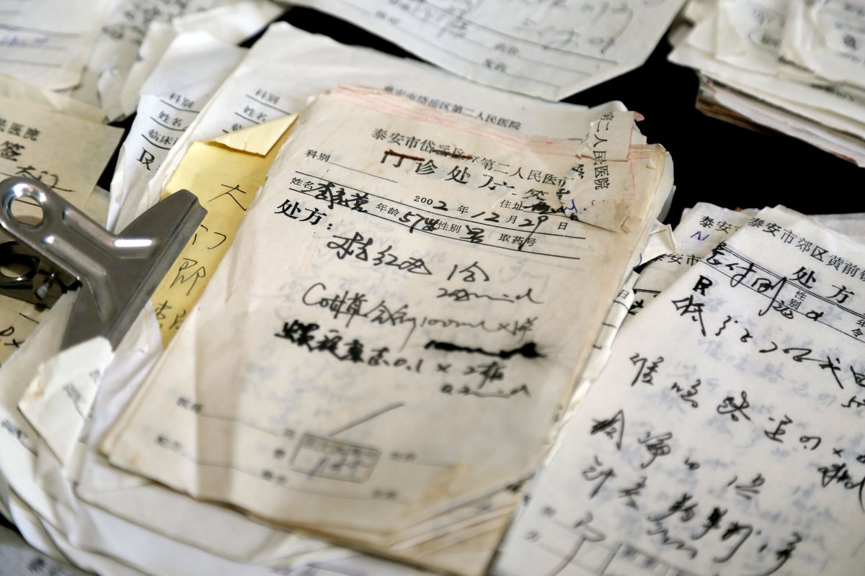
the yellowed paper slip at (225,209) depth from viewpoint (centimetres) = 33.7
